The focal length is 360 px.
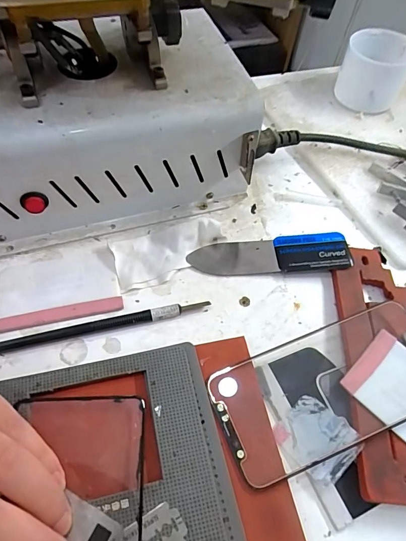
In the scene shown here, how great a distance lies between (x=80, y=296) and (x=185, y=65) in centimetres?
17.6

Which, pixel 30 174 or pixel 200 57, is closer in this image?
pixel 30 174

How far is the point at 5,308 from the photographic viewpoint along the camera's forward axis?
23.9cm

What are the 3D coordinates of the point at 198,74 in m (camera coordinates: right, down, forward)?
(-0.003, -0.133, 0.254)

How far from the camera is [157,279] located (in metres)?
0.260

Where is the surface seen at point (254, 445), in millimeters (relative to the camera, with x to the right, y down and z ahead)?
(29, 98, 198)

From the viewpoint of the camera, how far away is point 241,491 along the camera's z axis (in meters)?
0.185

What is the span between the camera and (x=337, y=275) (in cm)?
26.5

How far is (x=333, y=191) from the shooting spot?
1.046 ft

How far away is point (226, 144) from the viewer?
259mm

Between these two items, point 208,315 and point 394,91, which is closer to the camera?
point 208,315

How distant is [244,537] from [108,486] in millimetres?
73

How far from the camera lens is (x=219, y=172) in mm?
281

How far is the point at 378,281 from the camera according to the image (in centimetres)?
26.3

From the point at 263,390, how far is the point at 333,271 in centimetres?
10.5

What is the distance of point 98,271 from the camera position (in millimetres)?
260

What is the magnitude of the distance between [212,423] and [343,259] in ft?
0.503

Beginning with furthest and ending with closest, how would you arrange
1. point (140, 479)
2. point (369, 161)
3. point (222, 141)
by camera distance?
point (369, 161)
point (222, 141)
point (140, 479)

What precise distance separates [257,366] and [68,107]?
198mm

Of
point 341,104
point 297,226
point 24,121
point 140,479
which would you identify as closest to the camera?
point 140,479

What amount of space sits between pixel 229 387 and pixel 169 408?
38 mm

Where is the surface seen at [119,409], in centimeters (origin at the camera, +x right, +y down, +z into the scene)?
(-4.7, 7.9, 20.1)

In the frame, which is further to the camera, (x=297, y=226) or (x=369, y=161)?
(x=369, y=161)
